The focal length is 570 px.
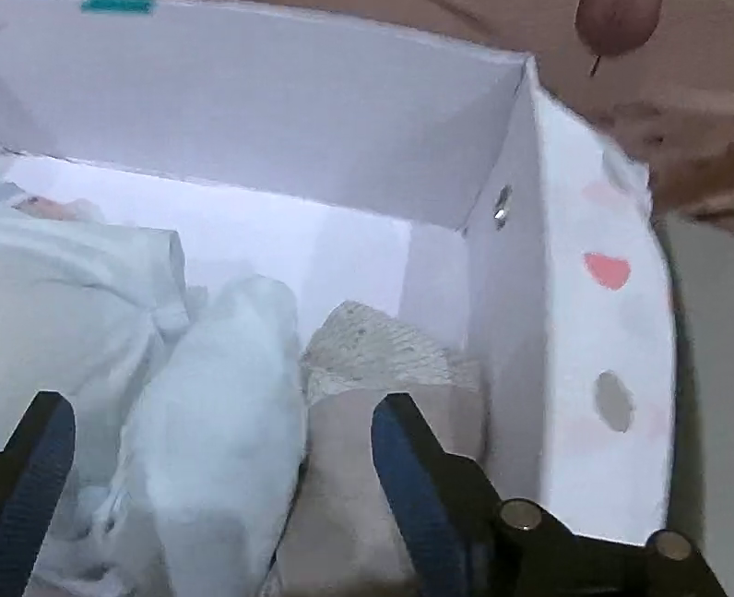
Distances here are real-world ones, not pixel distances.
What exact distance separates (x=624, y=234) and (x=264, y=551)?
28.3 cm

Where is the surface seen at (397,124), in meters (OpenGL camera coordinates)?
(0.016, 0.077, -0.249)

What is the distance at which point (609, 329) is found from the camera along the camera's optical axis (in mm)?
289

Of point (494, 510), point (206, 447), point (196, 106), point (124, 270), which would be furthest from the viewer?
point (196, 106)

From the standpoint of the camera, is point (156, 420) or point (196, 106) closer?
point (156, 420)

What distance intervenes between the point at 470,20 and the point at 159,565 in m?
0.36

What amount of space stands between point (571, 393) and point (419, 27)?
25.6 cm

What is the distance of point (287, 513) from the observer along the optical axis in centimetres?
15.7

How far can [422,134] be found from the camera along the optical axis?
25.2 cm

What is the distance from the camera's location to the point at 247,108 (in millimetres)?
252

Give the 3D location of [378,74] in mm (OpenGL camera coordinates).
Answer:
(8, 94, -228)

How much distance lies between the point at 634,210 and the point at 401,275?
0.18m

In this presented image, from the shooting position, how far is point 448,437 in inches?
6.69

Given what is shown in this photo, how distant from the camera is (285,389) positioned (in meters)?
0.16

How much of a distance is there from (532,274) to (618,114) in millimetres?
306

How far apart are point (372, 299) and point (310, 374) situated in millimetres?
88

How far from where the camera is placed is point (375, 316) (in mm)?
225

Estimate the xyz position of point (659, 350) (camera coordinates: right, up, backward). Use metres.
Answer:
(0.175, -0.032, -0.302)

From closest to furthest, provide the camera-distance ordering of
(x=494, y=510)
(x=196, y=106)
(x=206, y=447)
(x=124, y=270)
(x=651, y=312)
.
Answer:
1. (x=494, y=510)
2. (x=206, y=447)
3. (x=124, y=270)
4. (x=196, y=106)
5. (x=651, y=312)

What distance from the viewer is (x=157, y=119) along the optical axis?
262 mm

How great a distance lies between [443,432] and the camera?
17.1cm

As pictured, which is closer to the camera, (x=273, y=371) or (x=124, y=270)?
(x=273, y=371)

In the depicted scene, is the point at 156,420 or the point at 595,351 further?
the point at 595,351
